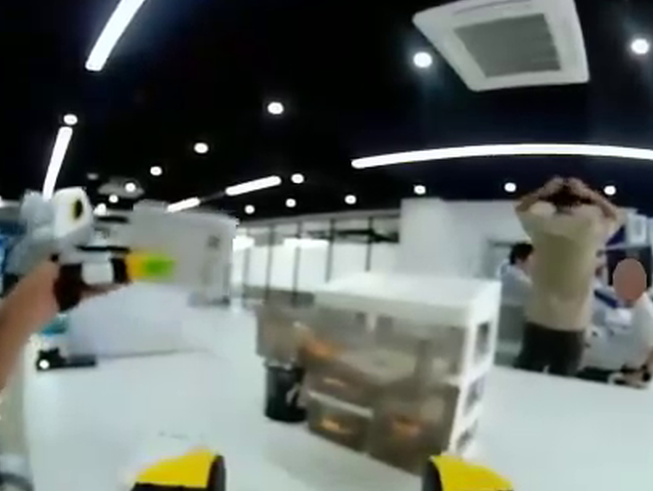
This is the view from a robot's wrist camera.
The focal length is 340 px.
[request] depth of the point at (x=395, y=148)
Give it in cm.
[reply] 399.5 cm
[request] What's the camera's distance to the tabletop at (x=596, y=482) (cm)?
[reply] 26.2 cm
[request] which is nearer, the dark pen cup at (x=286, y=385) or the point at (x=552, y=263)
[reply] the dark pen cup at (x=286, y=385)
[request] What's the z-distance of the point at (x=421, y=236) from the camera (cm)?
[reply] 512.1 cm
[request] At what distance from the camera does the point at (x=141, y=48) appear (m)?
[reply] 2.191 m
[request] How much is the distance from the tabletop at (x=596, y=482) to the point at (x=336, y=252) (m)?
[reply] 5.251 m
